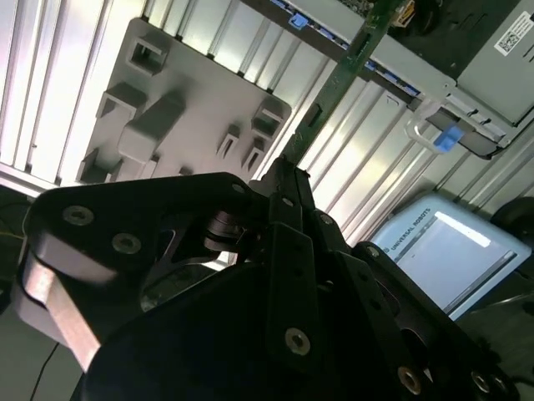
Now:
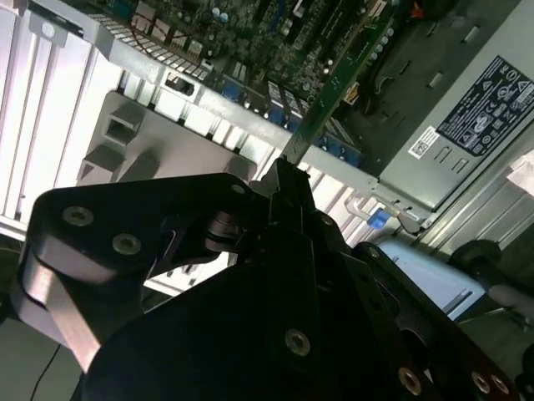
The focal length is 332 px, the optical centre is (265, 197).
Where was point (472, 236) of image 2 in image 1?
[518, 192]
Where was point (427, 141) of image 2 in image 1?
[518, 32]
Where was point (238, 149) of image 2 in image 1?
[271, 89]
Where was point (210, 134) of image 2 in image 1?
[242, 70]
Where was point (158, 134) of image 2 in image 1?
[185, 71]
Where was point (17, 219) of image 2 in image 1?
[28, 171]
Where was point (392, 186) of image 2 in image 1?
[471, 92]
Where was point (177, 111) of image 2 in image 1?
[207, 41]
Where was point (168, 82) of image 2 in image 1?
out of view
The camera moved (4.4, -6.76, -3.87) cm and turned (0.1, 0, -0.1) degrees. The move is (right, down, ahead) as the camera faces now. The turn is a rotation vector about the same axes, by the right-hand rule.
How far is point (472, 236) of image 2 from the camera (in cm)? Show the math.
In image 1: (518, 192)
Lens distortion: small
Corrected for the turn = (518, 192) rotated by (-0.1, 0, 0.1) degrees = (518, 193)
Disparity in x = 518 − 472 = 46 px
Pixels from centre = 518 − 265 = 253 px
Depth = (focal length × move right − pixels from centre × move ahead) ÷ disparity = (332 × 4.4 − 253 × (-3.87)) ÷ 46 = (1460.8 − (-979.11)) ÷ 46 = 2439.91 ÷ 46 = 53.0 cm
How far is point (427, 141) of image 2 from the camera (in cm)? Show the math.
In image 1: (518, 32)
Lens distortion: small
Corrected for the turn = (518, 32) rotated by (-0.1, 0, 0.1) degrees = (518, 33)
Disparity in y = 33 − 141 = -108 px
Pixels from centre = 33 − 197 = -164 px
Depth = (focal length × move down − pixels from centre × move ahead) ÷ disparity = (332 × (-6.76) − (-164) × (-3.87)) ÷ (-108) = (-2244.32 − 634.68) ÷ (-108) = -2879 ÷ (-108) = 26.7 cm
